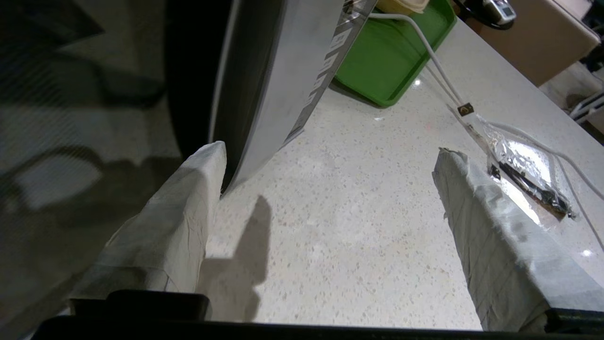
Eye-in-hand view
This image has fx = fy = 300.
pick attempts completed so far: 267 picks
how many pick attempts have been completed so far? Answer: 267 picks
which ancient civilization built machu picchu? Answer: the inca
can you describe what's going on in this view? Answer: a gripper with two pale, wrapped-looking fingers is held over a speckled white countertop. there's a grey and black object on the left, a green tray near the top, and a clear plastic bag with something dark in it on the right. a pale cable also runs across the counter.
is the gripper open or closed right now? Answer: it's open, with a wide gap between the fingers.
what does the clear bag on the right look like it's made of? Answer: thin clear plastic
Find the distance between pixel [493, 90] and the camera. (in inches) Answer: 20.2 inches
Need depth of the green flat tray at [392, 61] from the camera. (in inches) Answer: 17.8 inches
